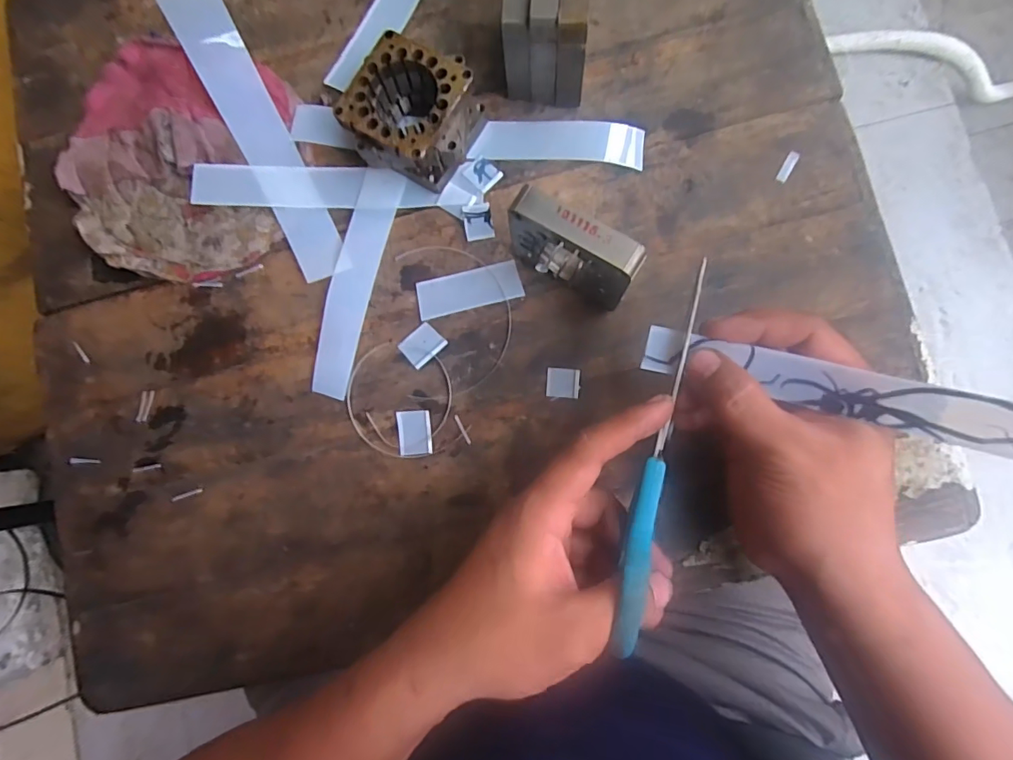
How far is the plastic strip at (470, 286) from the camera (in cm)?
32.5
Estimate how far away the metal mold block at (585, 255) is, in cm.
27.9
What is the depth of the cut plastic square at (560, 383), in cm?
31.4
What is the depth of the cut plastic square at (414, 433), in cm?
31.8
